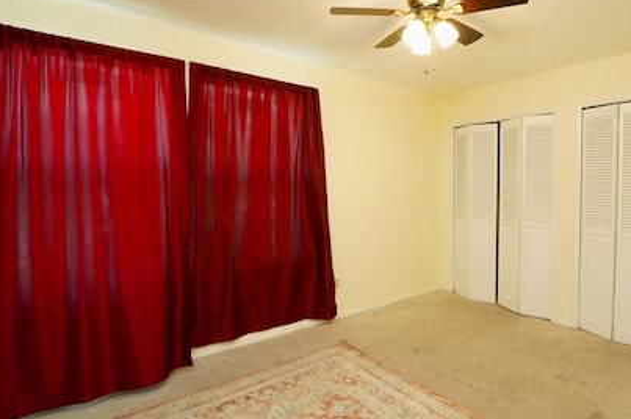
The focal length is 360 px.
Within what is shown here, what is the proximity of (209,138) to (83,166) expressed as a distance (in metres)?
0.76

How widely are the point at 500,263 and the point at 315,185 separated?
2.23 m

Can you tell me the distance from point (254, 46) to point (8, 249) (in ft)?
6.76

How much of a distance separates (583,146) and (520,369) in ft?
6.70

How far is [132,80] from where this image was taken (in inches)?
101

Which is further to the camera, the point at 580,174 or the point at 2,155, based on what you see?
the point at 580,174

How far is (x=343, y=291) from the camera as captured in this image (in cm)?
372

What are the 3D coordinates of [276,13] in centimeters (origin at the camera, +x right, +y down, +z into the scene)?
(-22, -131, 242)

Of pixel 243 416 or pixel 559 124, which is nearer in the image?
pixel 243 416

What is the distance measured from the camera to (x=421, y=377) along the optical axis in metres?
2.45

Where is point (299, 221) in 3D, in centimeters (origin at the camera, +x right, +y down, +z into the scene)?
(-8, 9, 334)

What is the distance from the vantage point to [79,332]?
2502 mm

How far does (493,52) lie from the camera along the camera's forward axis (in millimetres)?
2708

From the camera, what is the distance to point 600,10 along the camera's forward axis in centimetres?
189

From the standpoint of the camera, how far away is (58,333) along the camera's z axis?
2.47m

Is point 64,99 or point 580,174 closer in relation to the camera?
point 64,99

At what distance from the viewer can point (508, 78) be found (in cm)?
341

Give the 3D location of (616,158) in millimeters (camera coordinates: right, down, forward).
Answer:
(2607, -439, 2641)

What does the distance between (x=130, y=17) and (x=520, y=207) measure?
3.67 m

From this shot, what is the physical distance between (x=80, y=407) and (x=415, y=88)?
12.9 ft

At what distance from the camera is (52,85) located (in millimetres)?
2398
